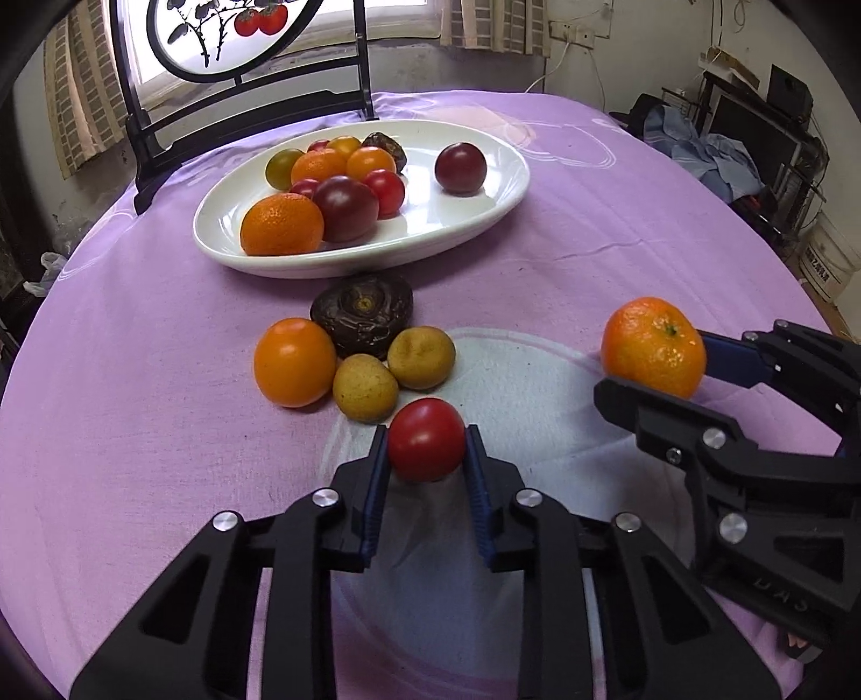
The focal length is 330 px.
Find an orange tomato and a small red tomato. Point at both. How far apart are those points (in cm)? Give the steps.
Orange tomato: pixel (295, 362), depth: about 11.7 cm
Small red tomato: pixel (425, 447), depth: about 10.2 cm
Difference across the image: about 5.6 cm
Depth difference = 11.7 - 10.2 = 1.5 cm
Straight-line distance = sqrt(difference across the image^2 + depth difference^2) = sqrt(5.6^2 + 1.5^2) = 5.8 cm
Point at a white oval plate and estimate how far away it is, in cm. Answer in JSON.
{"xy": [484, 215], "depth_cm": 15.5}
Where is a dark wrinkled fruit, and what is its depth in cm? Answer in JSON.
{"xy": [361, 315], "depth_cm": 13.9}
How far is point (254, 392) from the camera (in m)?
0.140
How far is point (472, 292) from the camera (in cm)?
17.4
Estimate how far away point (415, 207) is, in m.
0.216
